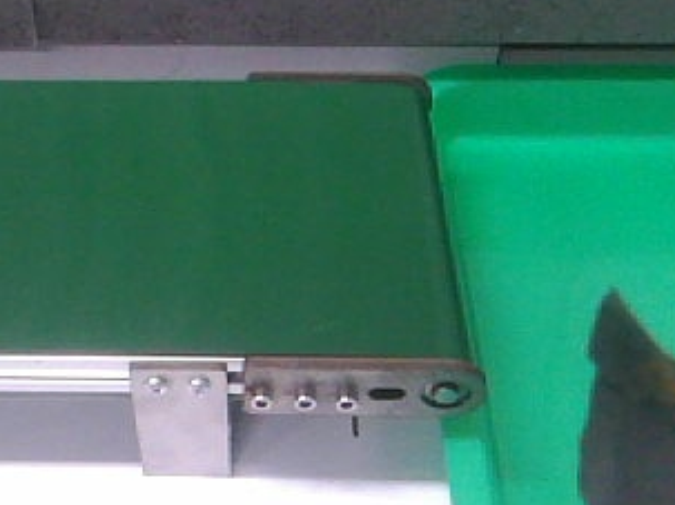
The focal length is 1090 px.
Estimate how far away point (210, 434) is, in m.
0.397
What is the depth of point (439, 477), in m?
0.413
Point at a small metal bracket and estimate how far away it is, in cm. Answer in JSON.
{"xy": [177, 397], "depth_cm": 38.3}
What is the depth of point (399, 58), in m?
0.536
